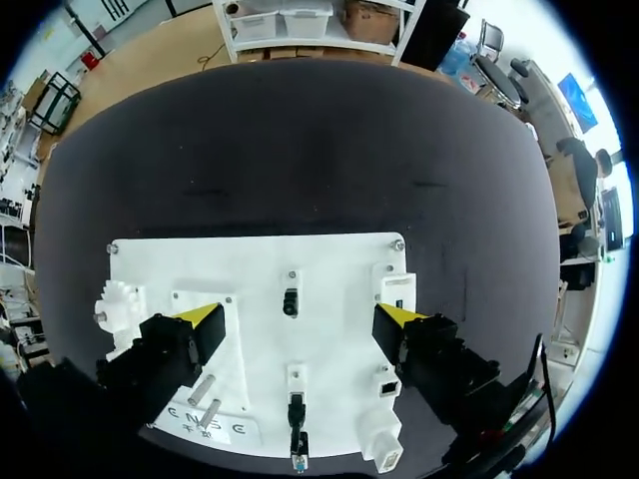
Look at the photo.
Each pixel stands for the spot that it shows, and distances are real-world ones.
Tell me the distance between the spot at pixel x=407, y=190 and the spot at pixel x=399, y=240.

5.6 cm.

is the spot at pixel x=370, y=321 behind the spot at pixel x=438, y=326 depth-wise

Yep.

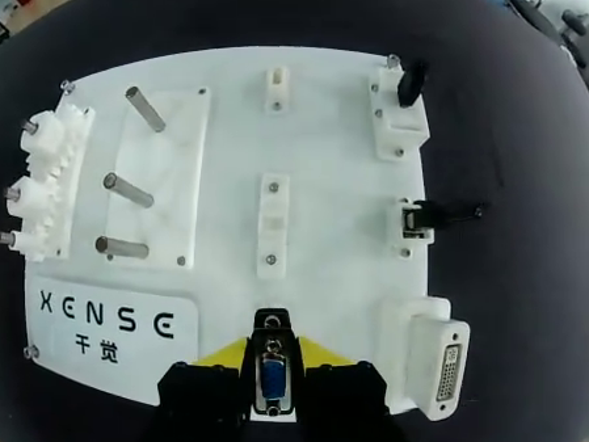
Tell me the distance between the spot at pixel x=350, y=127 and the spot at pixel x=175, y=125.

11.2 cm.

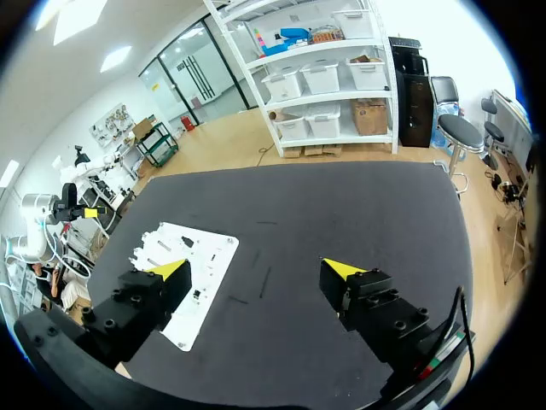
Tell me the distance between the spot at pixel x=111, y=214 and the spot at pixel x=136, y=164.

126.3 cm.

